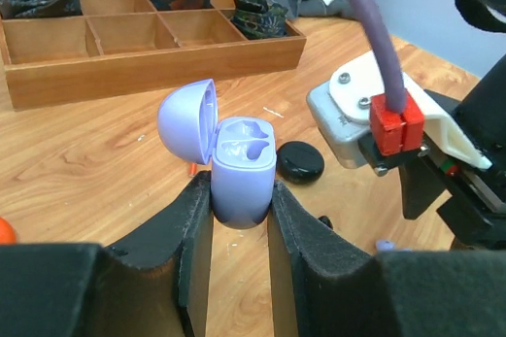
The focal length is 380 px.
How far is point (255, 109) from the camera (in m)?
0.44
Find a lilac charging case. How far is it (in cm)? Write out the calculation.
Pixel: (238, 146)
Opposite edges: (183, 87), (268, 205)
Size in the image = sqrt((268 - 183)^2 + (205 - 87)^2) = 145 px
Real size ≈ 4.6 cm
Depth = focal length * real size / size in the image = 380 * 4.6 / 145 = 12.1 cm
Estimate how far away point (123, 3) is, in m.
0.51
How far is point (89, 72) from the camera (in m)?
0.37
